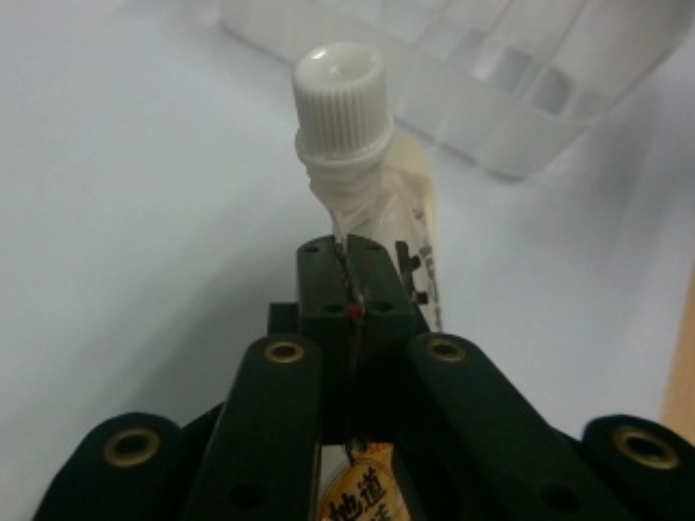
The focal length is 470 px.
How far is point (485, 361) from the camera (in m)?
0.07
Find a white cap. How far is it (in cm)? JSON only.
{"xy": [339, 72], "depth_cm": 8.8}
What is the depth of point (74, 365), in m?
0.18
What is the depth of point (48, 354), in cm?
18.1
